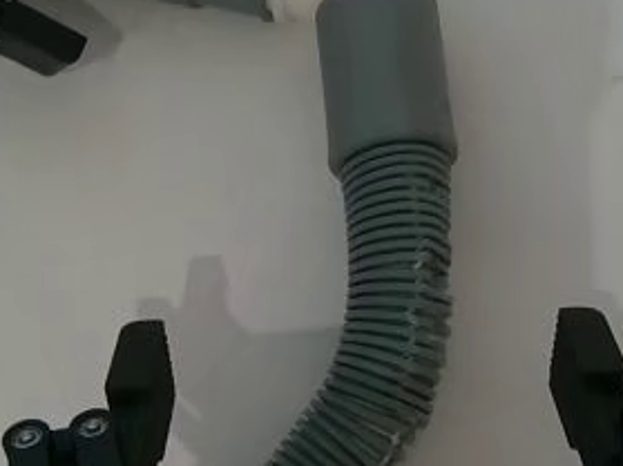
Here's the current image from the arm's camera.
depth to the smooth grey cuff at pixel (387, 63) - 15.3 cm
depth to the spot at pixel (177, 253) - 17.7 cm
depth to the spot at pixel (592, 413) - 14.9 cm
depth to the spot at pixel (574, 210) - 16.5 cm
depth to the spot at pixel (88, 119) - 18.8 cm
